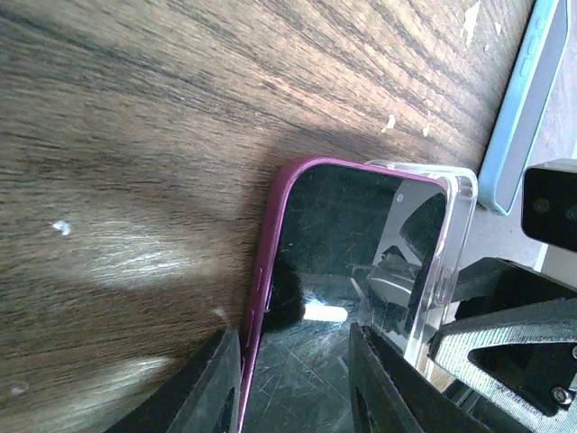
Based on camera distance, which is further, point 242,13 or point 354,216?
point 354,216

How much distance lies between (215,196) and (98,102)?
0.100 ft

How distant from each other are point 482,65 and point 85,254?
8.10 inches

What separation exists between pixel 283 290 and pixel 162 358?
0.034 metres

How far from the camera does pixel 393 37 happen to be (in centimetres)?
11.8

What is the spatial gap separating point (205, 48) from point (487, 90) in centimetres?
18.9

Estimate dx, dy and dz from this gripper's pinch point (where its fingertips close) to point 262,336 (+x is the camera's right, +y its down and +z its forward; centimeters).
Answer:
(-0.9, -0.3, 0.2)

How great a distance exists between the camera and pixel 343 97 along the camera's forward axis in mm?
106

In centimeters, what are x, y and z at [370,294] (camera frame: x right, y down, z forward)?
(2.7, 2.6, 12.3)

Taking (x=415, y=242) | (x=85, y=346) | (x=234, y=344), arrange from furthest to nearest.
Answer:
(x=415, y=242) → (x=234, y=344) → (x=85, y=346)

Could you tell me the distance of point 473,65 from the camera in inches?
7.00

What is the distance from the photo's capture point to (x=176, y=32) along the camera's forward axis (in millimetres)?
65

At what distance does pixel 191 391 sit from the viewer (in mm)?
61

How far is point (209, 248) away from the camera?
0.084 meters

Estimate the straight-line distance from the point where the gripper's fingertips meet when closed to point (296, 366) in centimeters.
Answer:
1.9

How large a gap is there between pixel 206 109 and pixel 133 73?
0.016m

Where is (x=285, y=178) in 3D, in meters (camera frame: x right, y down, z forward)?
(-0.002, -0.010, 0.089)

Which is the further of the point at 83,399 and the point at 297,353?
the point at 297,353

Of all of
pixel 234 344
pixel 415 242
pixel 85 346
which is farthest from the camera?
pixel 415 242

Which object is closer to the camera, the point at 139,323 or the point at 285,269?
the point at 139,323

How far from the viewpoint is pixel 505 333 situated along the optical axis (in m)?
0.147

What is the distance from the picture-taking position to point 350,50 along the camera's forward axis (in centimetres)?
10.3

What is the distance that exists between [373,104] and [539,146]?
34.6 cm

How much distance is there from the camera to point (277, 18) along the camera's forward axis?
0.081 m

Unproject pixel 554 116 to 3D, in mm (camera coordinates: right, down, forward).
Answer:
(293, -115, 390)

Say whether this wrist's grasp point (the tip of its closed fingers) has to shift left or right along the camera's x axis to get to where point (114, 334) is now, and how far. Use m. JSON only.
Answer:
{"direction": "left", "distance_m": 0.037}

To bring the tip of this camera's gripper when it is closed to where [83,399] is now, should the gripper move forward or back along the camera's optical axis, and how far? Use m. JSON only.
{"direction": "back", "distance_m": 0.025}
